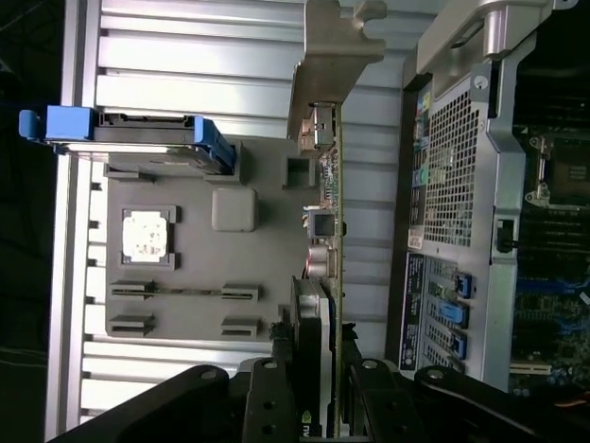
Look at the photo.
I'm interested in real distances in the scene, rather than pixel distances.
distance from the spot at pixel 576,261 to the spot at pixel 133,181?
452 mm
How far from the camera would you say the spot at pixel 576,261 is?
374 mm
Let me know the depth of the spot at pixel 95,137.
233 mm
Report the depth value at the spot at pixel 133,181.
368 mm
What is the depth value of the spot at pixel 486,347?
222 mm
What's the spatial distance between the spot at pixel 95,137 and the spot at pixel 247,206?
104 mm
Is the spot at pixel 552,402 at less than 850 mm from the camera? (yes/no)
Yes
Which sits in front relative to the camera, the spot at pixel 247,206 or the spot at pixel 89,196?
The spot at pixel 247,206
